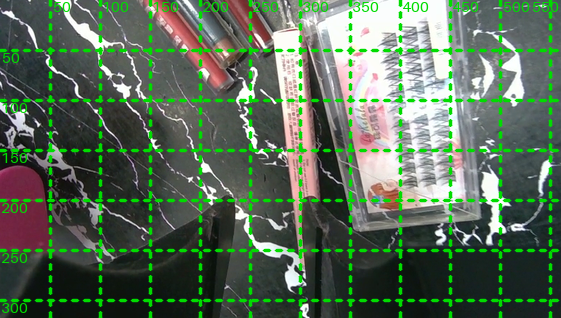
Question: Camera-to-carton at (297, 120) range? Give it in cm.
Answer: 15.0 centimetres

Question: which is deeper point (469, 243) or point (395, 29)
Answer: Point (469, 243)

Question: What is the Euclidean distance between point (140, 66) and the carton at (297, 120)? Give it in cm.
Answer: 10.3 centimetres

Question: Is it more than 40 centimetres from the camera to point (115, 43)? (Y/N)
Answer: N

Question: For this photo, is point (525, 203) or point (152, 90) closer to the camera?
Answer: Point (525, 203)

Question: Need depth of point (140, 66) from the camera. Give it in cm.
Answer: 18.4 centimetres

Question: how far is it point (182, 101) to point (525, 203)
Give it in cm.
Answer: 19.5 centimetres

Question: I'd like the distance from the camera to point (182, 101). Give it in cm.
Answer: 18.5 centimetres

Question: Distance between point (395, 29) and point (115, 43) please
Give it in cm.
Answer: 15.5 centimetres

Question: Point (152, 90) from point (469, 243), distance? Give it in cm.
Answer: 20.4 centimetres

